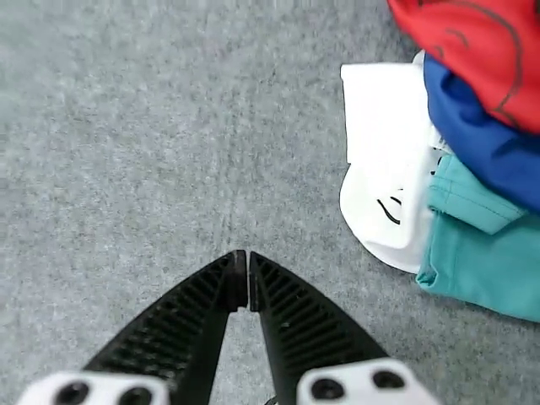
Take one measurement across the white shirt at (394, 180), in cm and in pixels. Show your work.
Real size ≈ 13.5 cm
Edges: (393, 266), (396, 63)
Size in the image = √((396 - 393)² + (266 - 63)²) = 203 px
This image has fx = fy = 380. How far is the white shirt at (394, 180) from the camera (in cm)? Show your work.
Distance from the camera = focal length · real size / size in the image = 380 · 13.5 / 203 = 25.3 cm
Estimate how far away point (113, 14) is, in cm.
31.2
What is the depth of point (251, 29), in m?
0.289
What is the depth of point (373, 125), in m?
0.264
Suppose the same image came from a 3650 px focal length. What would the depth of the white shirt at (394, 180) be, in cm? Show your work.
Distance from the camera = focal length · real size / size in the image = 3650 · 13.5 / 203 = 242.7 cm
